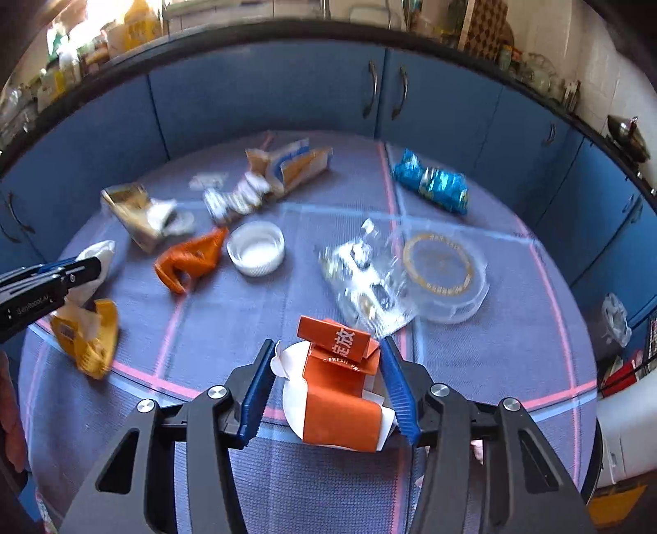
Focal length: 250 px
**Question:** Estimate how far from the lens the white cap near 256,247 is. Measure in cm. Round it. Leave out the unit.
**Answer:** 18

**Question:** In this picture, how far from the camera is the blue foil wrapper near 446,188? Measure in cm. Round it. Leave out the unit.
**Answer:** 21

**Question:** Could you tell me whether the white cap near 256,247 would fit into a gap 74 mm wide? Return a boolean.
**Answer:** True

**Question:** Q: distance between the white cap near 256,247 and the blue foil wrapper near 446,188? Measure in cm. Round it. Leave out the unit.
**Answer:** 18

